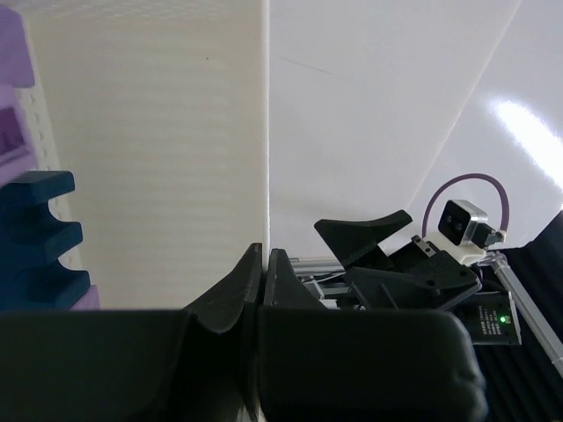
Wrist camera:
The estimated depth of point column 354, row 372 from the camera is 0.030 metres.
From the lens, point column 117, row 28 is about 0.169 metres away.
Relative to the camera, point column 449, row 162 sits at a depth of 0.748 metres.
The camera is separated from point column 162, row 59 by 0.176 metres.
Seen from the camera, point column 255, row 298 lies at a depth of 0.089 metres.
By my estimate, point column 555, row 305 is 1.937 metres from the camera.
In this image, the depth of point column 509, row 45 is roughly 0.577 metres.
